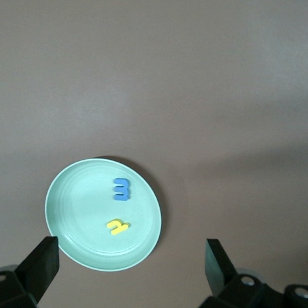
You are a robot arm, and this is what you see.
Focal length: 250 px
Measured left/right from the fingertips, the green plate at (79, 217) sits 112 millimeters left.
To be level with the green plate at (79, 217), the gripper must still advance 273 millimeters.
